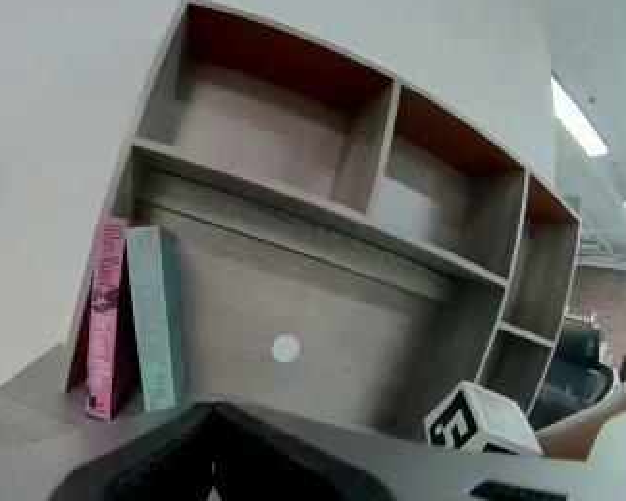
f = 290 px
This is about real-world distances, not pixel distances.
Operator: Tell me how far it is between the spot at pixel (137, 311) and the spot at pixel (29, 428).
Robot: Roughly 0.179 m.
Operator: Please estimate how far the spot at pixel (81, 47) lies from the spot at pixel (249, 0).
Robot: About 0.318 m apart.
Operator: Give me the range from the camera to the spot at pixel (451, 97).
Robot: I'd estimate 0.617 m.
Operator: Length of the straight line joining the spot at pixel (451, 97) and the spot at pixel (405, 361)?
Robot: Close to 0.557 m.
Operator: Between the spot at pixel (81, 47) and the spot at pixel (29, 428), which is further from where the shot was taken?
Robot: The more distant is the spot at pixel (81, 47).
